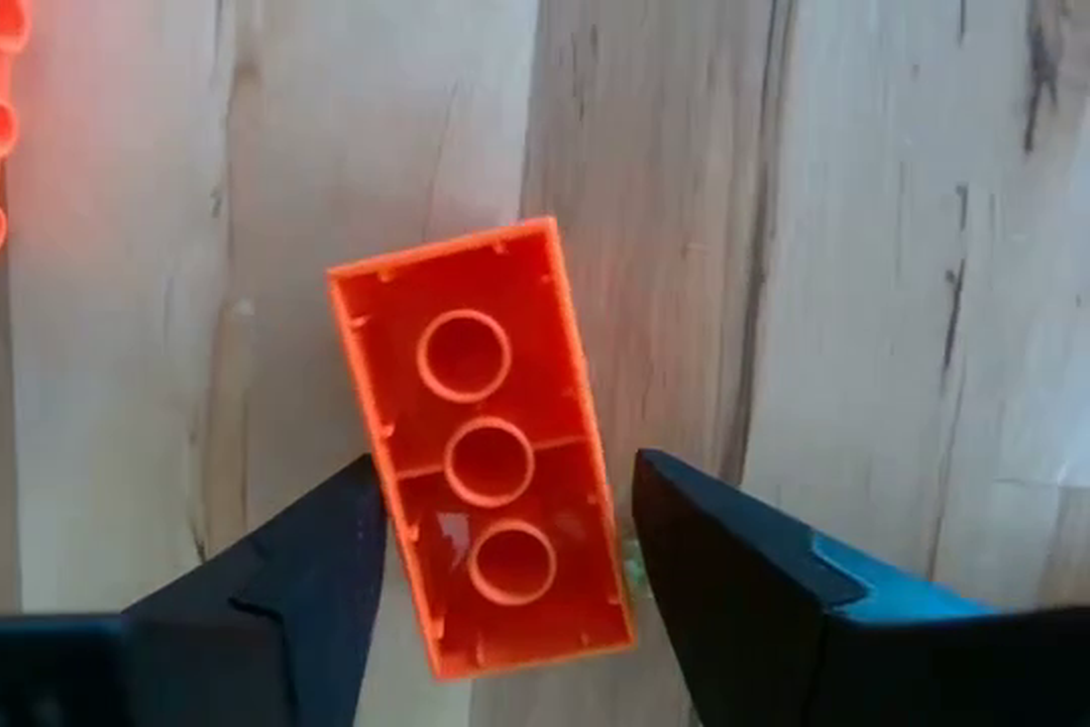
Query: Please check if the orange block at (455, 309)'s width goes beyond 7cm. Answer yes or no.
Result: no
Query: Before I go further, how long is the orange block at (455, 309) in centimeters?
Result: 6.4cm
